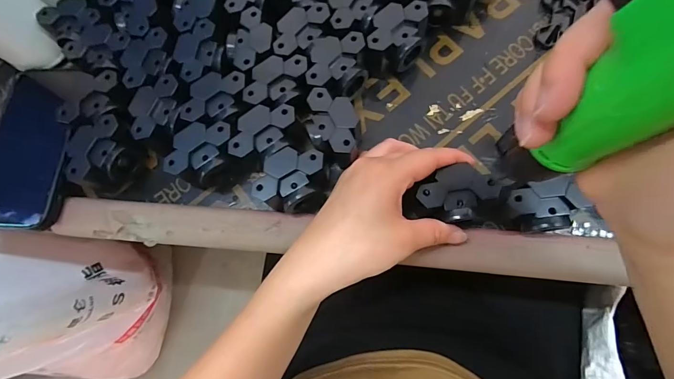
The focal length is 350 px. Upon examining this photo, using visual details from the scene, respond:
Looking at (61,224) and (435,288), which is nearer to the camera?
(61,224)

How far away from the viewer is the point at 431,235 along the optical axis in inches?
9.44

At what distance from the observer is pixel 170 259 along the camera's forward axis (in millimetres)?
964

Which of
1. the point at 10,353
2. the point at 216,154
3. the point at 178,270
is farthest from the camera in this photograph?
the point at 178,270

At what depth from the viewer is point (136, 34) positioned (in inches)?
11.92

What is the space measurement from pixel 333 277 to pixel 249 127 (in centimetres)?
13.1

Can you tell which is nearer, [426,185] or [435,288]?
[426,185]

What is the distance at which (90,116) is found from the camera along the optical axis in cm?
29.1

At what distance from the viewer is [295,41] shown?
29.0cm

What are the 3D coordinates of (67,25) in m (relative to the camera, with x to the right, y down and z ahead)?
(-0.235, -0.143, 0.314)

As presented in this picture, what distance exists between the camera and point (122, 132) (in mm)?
285

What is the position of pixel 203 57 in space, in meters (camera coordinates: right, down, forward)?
(-0.109, -0.108, 0.294)

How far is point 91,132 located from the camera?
281 millimetres

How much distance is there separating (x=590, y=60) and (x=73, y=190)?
365 millimetres

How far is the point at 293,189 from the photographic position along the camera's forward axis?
0.861ft

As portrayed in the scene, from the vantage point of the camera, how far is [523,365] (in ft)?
1.235

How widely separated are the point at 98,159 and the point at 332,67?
0.198 metres

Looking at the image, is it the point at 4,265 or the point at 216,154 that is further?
the point at 4,265

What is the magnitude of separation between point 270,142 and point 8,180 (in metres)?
0.230

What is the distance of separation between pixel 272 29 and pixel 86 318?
0.592 m

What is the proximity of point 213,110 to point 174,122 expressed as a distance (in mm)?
34

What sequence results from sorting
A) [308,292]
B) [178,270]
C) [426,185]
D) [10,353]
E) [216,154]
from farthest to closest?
[178,270], [10,353], [216,154], [426,185], [308,292]

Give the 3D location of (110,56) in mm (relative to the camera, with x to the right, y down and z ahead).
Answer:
(-192, -112, 304)
